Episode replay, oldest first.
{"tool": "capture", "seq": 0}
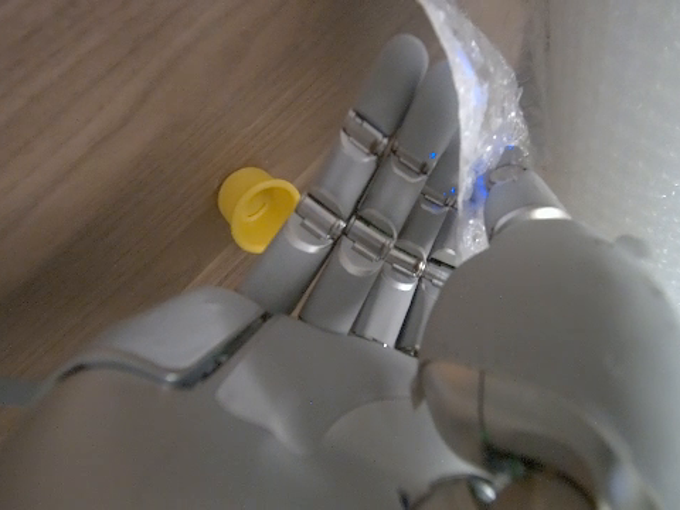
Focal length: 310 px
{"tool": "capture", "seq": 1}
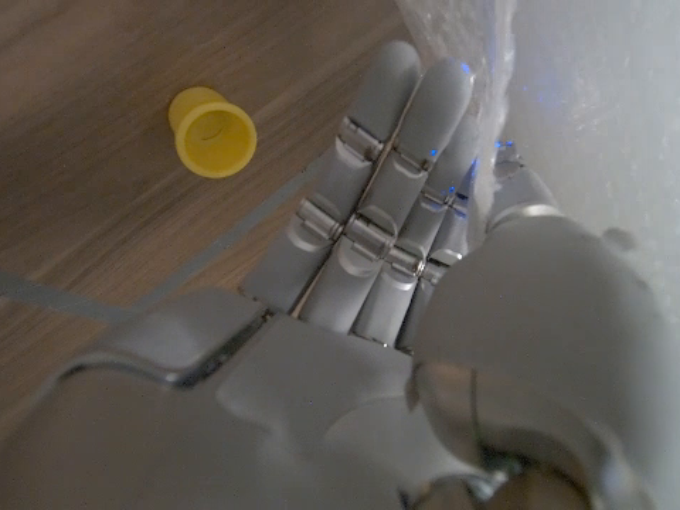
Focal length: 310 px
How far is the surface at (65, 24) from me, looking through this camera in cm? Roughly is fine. 20cm
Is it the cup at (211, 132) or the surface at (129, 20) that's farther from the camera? the cup at (211, 132)
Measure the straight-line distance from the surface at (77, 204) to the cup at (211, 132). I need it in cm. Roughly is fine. 11cm
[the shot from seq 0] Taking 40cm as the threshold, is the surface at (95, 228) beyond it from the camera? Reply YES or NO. NO
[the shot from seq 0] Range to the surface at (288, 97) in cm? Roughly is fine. 24cm
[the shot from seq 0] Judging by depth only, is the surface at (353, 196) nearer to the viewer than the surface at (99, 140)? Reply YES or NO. YES
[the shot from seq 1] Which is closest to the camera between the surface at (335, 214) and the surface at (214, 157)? the surface at (335, 214)
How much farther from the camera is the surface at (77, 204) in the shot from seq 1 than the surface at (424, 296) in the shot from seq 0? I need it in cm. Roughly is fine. 15cm
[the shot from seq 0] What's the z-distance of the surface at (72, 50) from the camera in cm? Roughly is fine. 17cm
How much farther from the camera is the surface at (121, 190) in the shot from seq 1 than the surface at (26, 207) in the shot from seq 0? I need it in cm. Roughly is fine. 9cm
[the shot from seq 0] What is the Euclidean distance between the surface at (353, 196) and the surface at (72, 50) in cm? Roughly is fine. 16cm
